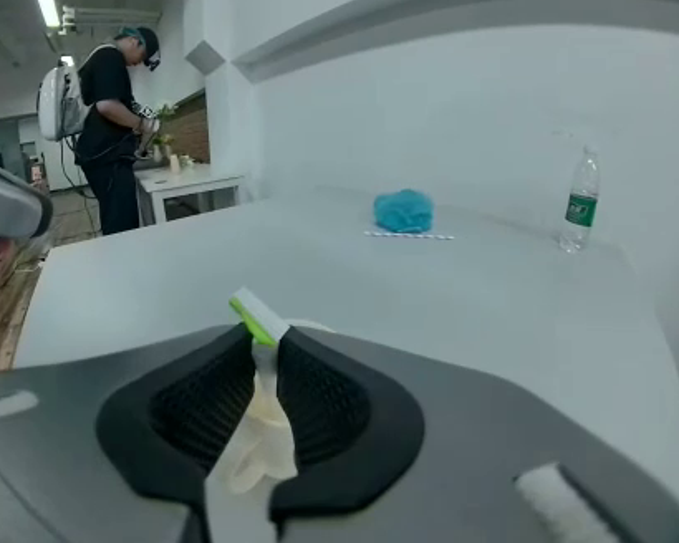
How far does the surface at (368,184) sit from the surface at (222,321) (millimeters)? 901 mm.
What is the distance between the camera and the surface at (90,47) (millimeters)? 1751 mm.
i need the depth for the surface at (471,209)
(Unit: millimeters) 827 mm.
